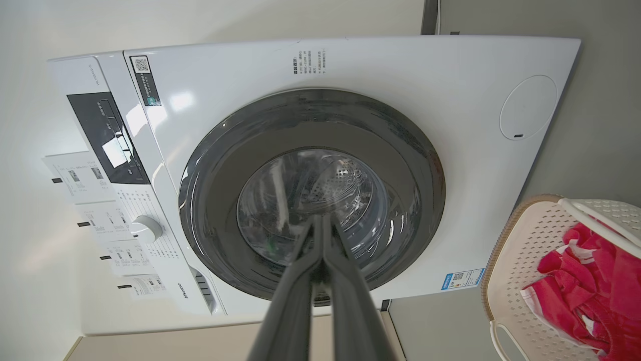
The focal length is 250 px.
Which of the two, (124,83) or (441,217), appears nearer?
(124,83)

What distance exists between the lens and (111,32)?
1.864ft

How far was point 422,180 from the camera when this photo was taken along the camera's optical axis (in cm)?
46.2

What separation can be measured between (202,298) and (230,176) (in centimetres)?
41.2

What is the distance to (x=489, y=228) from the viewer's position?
1.948 feet

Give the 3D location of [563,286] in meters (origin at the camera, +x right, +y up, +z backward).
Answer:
(0.443, -0.188, -0.429)

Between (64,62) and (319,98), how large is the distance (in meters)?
0.374

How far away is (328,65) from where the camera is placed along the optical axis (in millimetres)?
374

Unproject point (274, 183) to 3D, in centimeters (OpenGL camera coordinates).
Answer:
(-9.2, -0.2, -49.8)

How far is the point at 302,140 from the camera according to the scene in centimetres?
39.8

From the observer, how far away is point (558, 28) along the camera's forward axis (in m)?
0.428

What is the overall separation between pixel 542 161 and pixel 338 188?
16.91 inches

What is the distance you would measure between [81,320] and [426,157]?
1481mm

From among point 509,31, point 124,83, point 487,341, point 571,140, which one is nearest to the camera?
point 124,83

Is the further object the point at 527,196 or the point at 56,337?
the point at 56,337

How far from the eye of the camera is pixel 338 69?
377 mm

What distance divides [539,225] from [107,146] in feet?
2.492

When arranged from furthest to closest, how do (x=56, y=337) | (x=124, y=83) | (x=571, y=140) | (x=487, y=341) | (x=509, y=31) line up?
(x=56, y=337) → (x=487, y=341) → (x=509, y=31) → (x=571, y=140) → (x=124, y=83)

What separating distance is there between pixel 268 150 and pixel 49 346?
5.180 feet

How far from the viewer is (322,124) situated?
38.3 cm

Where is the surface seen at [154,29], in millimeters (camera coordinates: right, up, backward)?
(-399, 371, -574)

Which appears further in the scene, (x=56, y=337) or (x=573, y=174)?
(x=56, y=337)

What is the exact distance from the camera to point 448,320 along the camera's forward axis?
2.940ft
